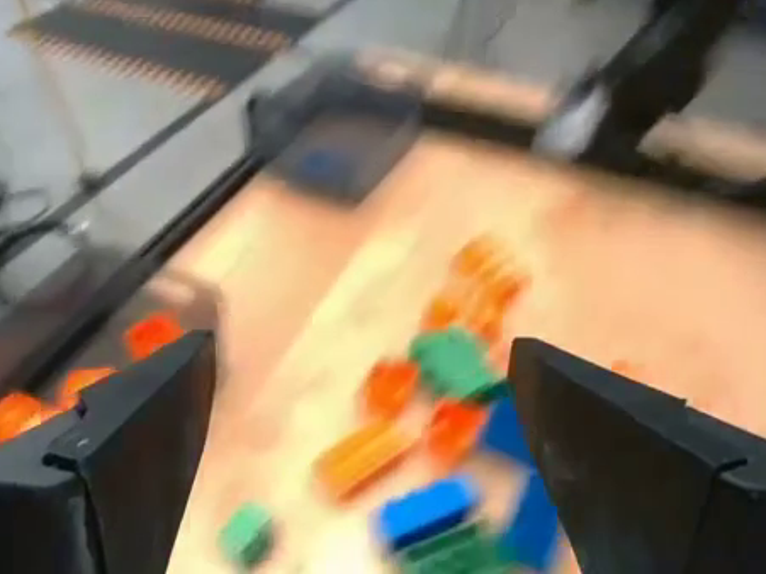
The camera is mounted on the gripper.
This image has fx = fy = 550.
Q1. How close are the fingertips to the blue block @ [420, 515], distance-wise, in centimetres?
A1. 27.3 centimetres

Q2. Move the jaws to point at the small blue square plastic brick @ [503, 435]: how far each way, in centimetres?
A2. 12.2 centimetres right / 18.7 centimetres down

Q3. Work out how much the end effector should move sideways and vertically to point at the green two-by-one-row block @ [461, 377]. Answer in centimetres.
A3. 9.7 centimetres right / 15.8 centimetres down

Q4. How far forward along the tool axis does the green two-by-one-row block @ [461, 377] sit relative to the gripper's fingertips, in centimetres?
A4. 26.4 centimetres

Q5. What is the remaining forward travel for the fingers to reach the small blue square plastic brick @ [503, 435], in centimetres?
A5. 23.2 centimetres

